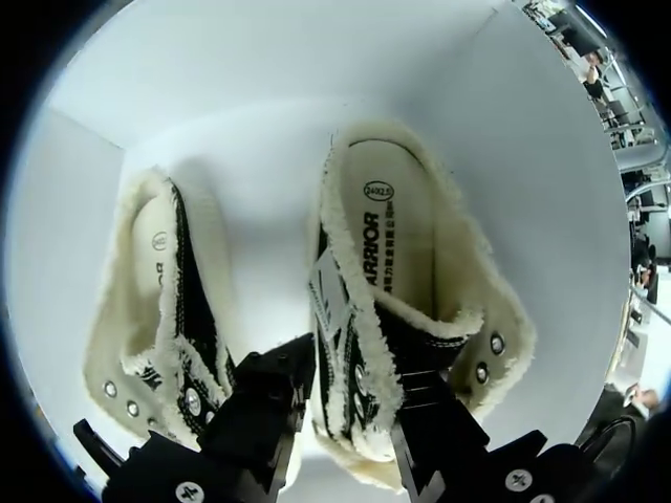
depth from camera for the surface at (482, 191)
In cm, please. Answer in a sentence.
From the viewpoint of this photo, the surface at (482, 191) is 17.4 centimetres away.
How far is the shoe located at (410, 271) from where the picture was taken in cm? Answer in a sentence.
The image puts the shoe located at (410, 271) at a depth of 12.1 centimetres.
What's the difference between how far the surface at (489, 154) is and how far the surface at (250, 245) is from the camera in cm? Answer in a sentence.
The depth of the surface at (489, 154) exceeds that of the surface at (250, 245) by 3.6 centimetres.
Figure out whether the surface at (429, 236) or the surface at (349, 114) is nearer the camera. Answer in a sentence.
Of the surface at (429, 236) and the surface at (349, 114), the one nearer the lens is the surface at (429, 236).
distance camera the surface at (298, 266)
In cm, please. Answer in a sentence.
As far as I can tell, the surface at (298, 266) is 14.6 centimetres from the camera.
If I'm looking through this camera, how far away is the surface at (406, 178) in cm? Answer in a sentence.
In camera coordinates, the surface at (406, 178) has a depth of 12.1 centimetres.
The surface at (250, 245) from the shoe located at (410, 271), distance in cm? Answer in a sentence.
Measured point to point, the surface at (250, 245) and the shoe located at (410, 271) are 10.4 centimetres apart.
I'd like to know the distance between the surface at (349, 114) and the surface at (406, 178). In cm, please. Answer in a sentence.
The distance separating the surface at (349, 114) and the surface at (406, 178) is roughly 7.9 centimetres.
